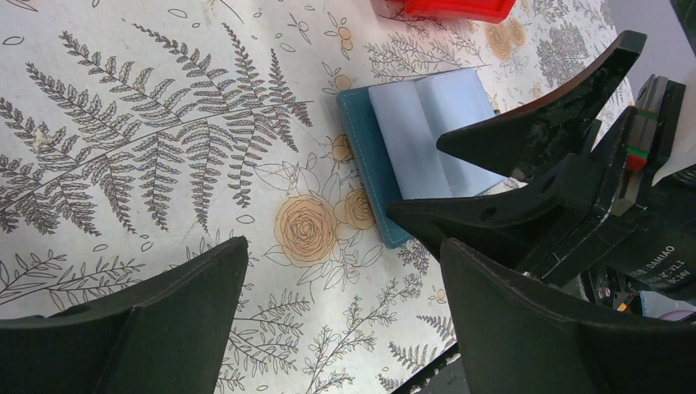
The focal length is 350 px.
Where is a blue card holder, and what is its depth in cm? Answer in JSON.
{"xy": [364, 133], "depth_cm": 21.7}
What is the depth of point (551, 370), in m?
0.07
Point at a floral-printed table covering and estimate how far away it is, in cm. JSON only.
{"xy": [175, 149], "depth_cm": 16.6}
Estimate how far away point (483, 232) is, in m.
0.17
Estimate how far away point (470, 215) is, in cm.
16.5
